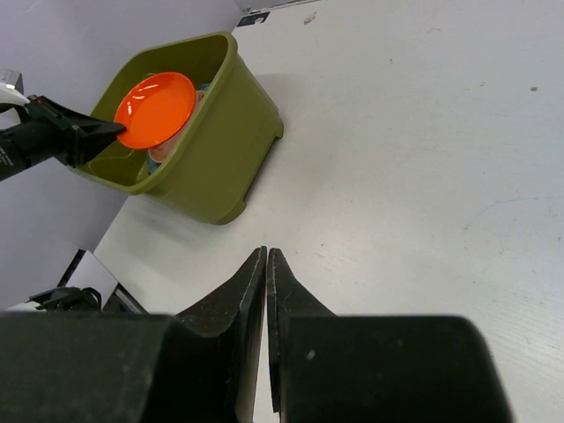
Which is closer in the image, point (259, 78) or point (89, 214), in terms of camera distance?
point (259, 78)

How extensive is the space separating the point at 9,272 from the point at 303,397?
0.909 m

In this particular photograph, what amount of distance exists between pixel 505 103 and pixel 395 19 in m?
0.263

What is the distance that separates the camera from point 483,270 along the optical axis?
333 mm

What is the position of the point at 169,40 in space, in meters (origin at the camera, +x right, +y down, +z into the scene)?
(-0.268, -0.419, 0.816)

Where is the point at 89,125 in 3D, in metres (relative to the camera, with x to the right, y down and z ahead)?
(-0.297, -0.140, 0.526)

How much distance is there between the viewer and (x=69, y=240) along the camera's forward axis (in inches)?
30.94

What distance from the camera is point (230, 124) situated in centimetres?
48.5

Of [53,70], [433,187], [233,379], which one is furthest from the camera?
[53,70]

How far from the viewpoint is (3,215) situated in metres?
0.689

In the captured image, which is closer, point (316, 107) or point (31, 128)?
point (31, 128)

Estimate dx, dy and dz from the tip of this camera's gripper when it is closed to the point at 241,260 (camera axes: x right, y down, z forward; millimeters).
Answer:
(-54, 49, 370)

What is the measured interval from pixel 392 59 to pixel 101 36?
59.9 centimetres

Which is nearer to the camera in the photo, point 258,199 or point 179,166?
point 179,166

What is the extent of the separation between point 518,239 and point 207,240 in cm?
43.8

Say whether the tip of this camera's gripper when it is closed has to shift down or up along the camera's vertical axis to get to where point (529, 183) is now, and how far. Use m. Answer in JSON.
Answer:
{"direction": "up", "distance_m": 0.050}

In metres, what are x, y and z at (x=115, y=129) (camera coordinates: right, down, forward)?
(-0.266, -0.138, 0.545)

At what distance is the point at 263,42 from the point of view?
2.516 feet

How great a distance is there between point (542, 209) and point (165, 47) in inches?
24.32

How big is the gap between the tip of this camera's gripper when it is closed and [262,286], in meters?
0.049

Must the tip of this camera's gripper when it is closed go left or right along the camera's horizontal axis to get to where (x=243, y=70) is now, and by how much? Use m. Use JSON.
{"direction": "left", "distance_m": 0.048}

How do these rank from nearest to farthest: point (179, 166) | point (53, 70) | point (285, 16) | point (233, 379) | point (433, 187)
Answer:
point (233, 379) → point (433, 187) → point (179, 166) → point (53, 70) → point (285, 16)

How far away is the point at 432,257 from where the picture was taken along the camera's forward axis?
1.201 ft

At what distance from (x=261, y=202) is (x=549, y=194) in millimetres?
366

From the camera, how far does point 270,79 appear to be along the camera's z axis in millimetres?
686

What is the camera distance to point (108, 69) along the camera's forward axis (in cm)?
74.5

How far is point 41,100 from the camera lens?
1.631 ft
